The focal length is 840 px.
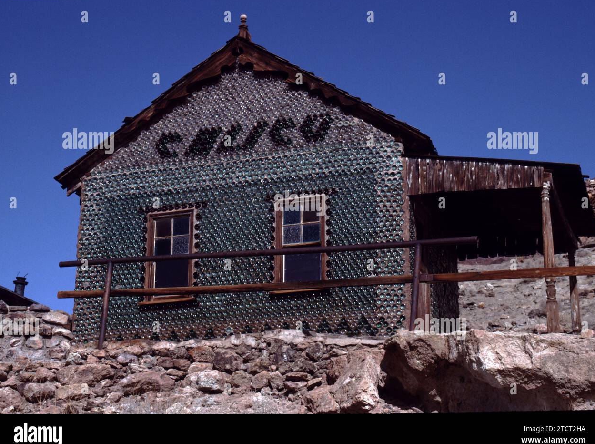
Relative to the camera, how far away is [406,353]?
10.0m

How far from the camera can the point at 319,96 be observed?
1598cm

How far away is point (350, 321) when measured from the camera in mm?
14327

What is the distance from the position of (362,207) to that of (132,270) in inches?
179

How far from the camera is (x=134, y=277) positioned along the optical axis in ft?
51.9

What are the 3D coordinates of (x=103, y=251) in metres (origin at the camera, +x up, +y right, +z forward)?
(-0.57, -3.78, 16.29)

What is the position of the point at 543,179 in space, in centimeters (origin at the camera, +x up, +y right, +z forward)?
(71, 410, 1394)

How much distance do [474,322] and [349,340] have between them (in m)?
16.6

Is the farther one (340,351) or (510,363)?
(340,351)

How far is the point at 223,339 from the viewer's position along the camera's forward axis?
1230cm

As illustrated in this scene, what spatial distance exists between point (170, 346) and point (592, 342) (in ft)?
19.9

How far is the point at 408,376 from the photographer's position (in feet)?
33.1

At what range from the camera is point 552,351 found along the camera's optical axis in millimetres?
9097

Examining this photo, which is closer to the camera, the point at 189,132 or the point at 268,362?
the point at 268,362

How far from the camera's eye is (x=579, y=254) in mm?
33841

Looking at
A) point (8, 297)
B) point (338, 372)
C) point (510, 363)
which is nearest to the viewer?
point (510, 363)

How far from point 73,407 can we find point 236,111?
7.28m

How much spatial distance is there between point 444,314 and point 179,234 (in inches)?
225

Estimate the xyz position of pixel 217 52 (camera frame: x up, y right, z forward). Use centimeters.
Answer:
(342, -161, 1694)

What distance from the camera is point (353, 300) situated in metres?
14.4

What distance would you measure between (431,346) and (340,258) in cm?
500

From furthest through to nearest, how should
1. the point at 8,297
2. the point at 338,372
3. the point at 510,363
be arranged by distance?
the point at 8,297, the point at 338,372, the point at 510,363

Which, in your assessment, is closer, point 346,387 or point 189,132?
point 346,387
